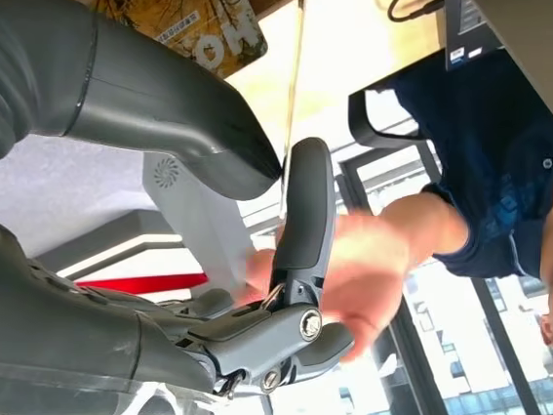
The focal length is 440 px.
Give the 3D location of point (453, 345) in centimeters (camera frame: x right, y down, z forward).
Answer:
(136.3, 106.2, 339.6)

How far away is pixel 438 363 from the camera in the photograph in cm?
341.1

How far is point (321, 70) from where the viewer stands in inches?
20.08

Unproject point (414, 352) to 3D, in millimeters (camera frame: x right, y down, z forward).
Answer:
(1090, 1138, 3465)

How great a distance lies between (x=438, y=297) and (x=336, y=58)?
329.9 cm

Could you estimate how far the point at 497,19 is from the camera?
0.995 feet

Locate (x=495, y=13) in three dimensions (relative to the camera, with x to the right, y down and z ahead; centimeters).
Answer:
(15.5, -13.8, 30.7)

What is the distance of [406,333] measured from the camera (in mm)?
3492

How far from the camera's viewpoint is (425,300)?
3.458m

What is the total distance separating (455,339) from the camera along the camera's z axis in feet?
11.136

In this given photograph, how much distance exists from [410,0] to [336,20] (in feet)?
0.241

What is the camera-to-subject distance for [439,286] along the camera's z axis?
344.6cm

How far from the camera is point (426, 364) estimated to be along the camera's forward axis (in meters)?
3.443

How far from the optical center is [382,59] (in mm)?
537
